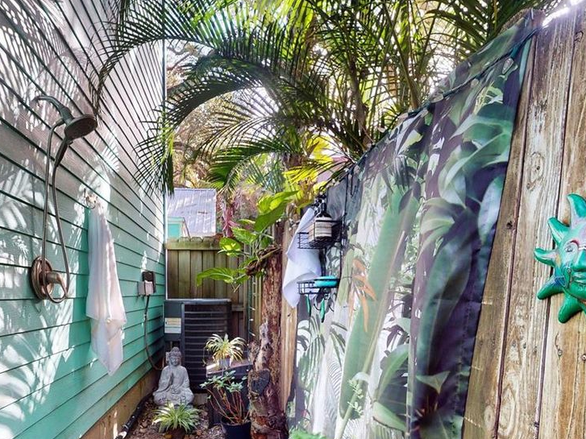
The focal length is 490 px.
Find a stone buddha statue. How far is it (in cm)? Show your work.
Position in the image: (173, 382)
Edge pixels: (172, 403), (176, 347)
Size in pixels = √((176 - 172)² + (403 - 347)²) = 56 px
True size ≈ 50.0 cm
Distance = focal length · true size / size in pixels = 490 · 50.0 / 56 = 437.5 cm
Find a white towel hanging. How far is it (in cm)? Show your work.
Position in the image: (105, 292)
Edge pixels: (97, 205), (111, 373)
Size in pixels = √((111 - 97)² + (373 - 205)²) = 169 px
True size ≈ 101.2 cm
Distance = focal length · true size / size in pixels = 490 · 101.2 / 169 = 293.4 cm
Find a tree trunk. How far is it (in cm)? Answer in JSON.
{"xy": [268, 358], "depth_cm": 345.4}
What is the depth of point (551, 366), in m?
1.210
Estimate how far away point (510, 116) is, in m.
1.305
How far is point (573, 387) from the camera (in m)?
1.171
